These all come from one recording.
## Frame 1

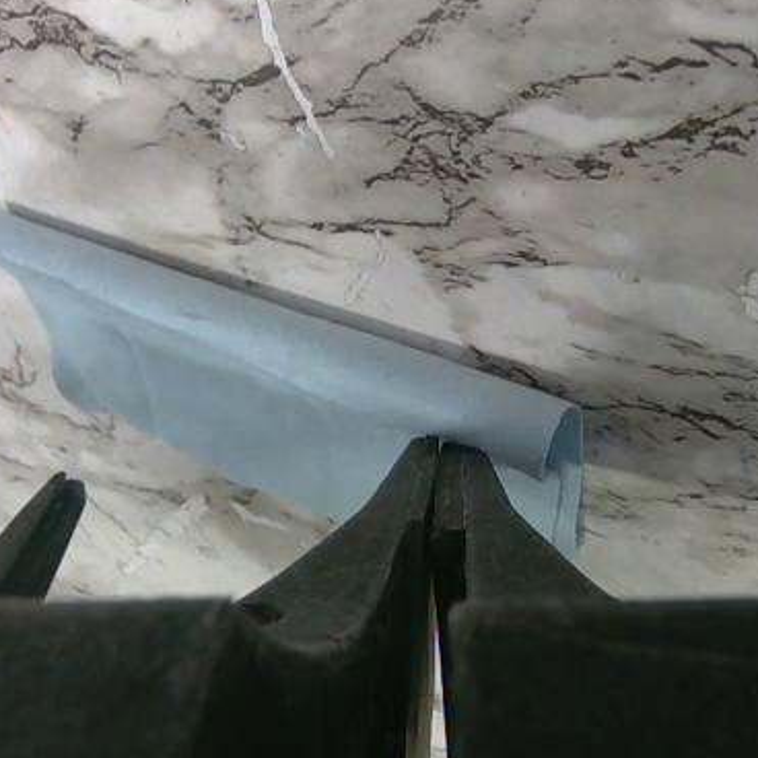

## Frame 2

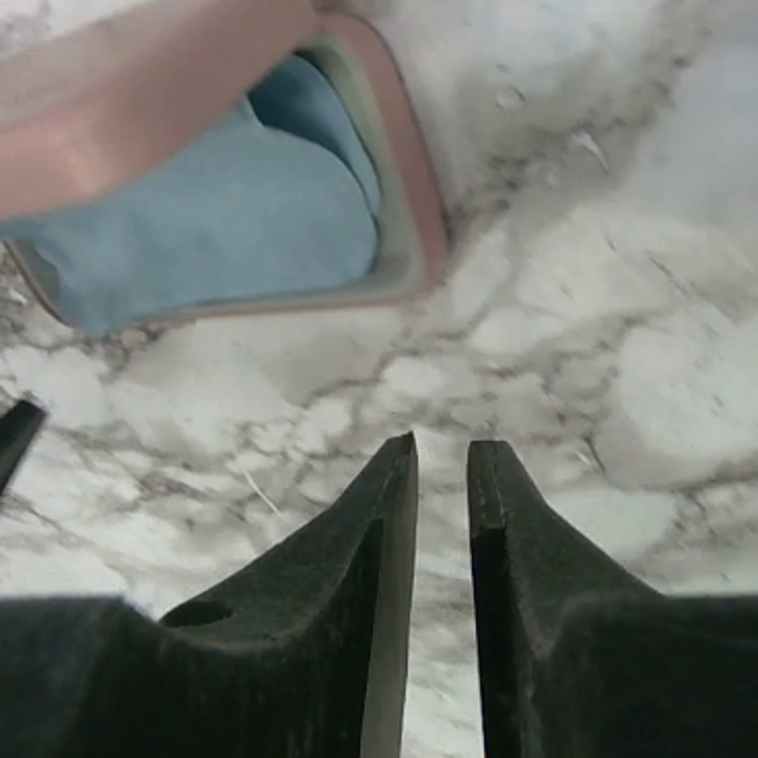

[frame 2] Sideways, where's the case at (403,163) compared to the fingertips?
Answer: Left by 1.0 cm.
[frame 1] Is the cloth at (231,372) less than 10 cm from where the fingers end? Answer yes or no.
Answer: Yes.
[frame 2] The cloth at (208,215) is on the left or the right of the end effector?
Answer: Left.
